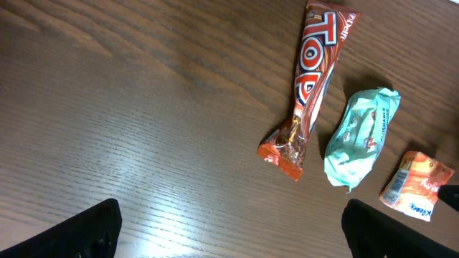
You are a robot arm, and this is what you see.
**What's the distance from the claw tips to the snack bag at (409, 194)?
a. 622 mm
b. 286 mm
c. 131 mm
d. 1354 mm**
b

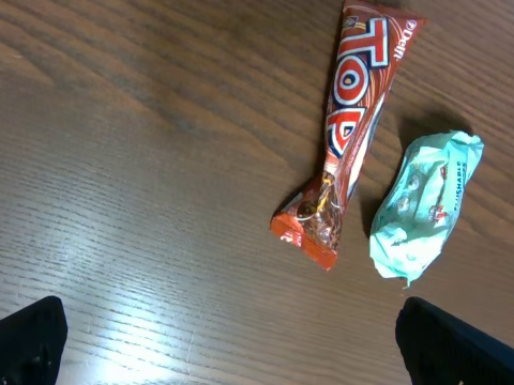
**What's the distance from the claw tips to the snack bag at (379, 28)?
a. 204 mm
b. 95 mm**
a

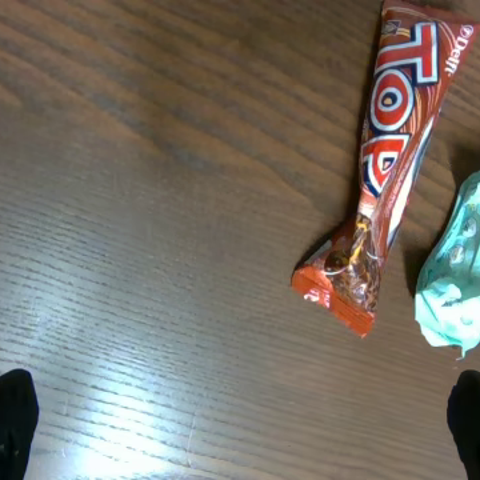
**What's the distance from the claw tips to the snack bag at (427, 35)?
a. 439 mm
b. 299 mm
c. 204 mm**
c

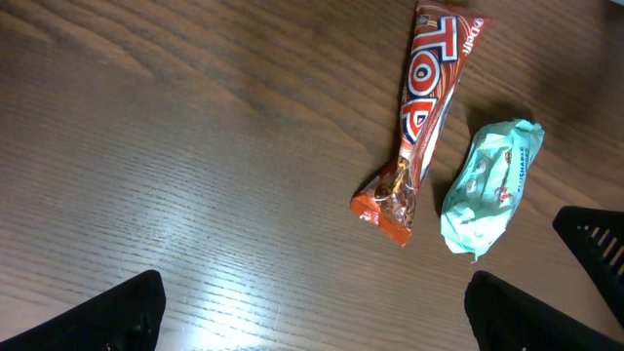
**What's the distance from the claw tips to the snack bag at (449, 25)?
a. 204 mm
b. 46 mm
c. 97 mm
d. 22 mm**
a

